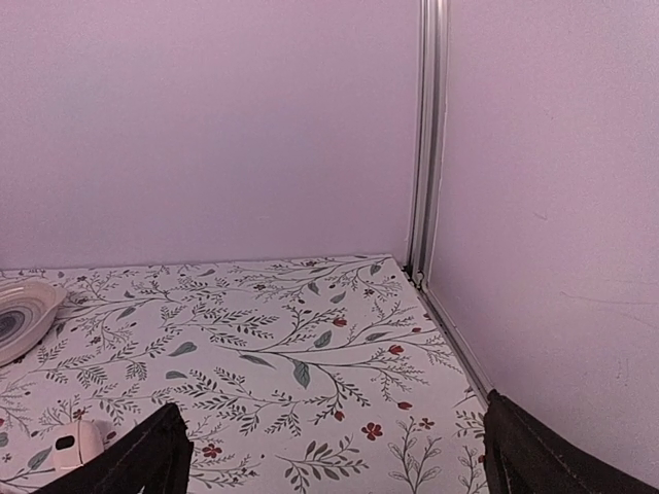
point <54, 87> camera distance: 37.1 cm
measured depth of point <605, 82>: 16.9 cm
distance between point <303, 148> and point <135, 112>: 24.5 cm
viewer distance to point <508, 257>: 32.0 cm
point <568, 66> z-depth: 20.2 cm
